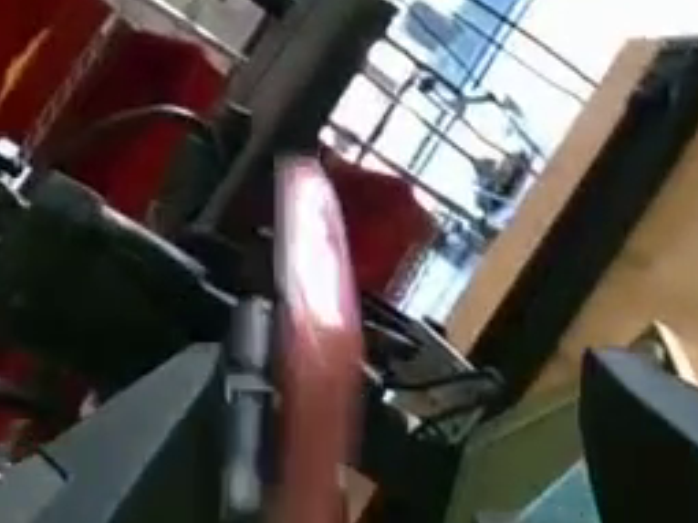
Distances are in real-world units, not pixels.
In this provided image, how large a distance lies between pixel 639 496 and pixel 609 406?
11mm

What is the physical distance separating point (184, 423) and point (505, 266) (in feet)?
2.255

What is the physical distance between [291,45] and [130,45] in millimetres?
1384

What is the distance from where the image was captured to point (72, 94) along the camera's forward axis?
234.7 cm

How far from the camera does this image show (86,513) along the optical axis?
6.6 centimetres

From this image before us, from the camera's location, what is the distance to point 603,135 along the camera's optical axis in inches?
29.02

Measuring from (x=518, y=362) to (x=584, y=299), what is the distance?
0.066 meters

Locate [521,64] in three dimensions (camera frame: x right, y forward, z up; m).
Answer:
(0.643, 3.298, 0.738)

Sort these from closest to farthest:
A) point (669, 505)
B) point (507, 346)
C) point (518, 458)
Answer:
1. point (669, 505)
2. point (518, 458)
3. point (507, 346)

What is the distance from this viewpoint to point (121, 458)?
0.075 meters

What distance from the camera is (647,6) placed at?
9.146 ft

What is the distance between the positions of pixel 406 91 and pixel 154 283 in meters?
3.102

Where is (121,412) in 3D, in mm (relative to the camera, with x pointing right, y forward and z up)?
(-21, 84, -14)

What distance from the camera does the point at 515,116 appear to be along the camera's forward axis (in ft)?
10.264

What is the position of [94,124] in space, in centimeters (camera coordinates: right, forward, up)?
(-68.7, 237.1, 37.0)

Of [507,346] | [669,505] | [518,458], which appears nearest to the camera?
[669,505]

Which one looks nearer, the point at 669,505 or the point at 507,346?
the point at 669,505

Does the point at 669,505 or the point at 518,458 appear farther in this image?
the point at 518,458

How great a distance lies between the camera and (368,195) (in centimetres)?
252.1

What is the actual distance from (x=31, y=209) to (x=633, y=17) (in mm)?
2836

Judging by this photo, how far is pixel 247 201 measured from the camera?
961 millimetres

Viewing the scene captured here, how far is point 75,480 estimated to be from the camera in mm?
71
